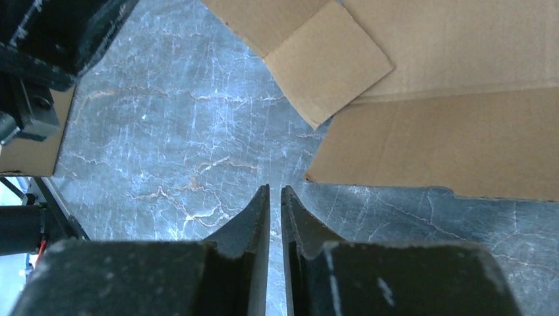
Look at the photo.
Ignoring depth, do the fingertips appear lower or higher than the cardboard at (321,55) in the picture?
lower
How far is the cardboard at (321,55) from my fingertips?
0.082 m
